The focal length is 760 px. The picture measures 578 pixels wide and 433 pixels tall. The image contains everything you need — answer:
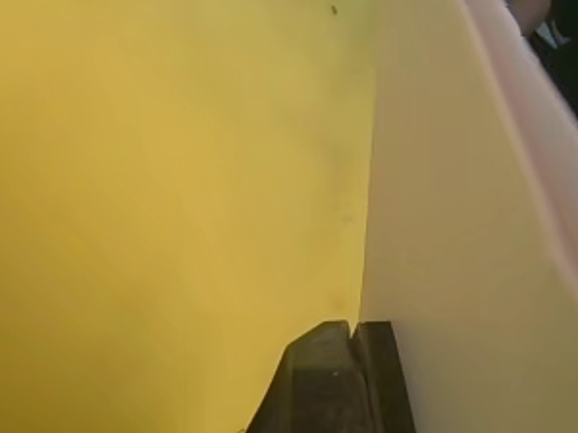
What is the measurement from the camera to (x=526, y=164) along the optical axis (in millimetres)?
54

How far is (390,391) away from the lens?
0.066 meters

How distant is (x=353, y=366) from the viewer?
0.071 m

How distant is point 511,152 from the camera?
0.055 metres

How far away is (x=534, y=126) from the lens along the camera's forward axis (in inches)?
2.21

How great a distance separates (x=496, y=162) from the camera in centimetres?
5.7

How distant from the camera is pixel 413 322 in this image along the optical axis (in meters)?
0.067

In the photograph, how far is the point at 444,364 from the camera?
2.32 inches

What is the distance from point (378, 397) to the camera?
0.065 m
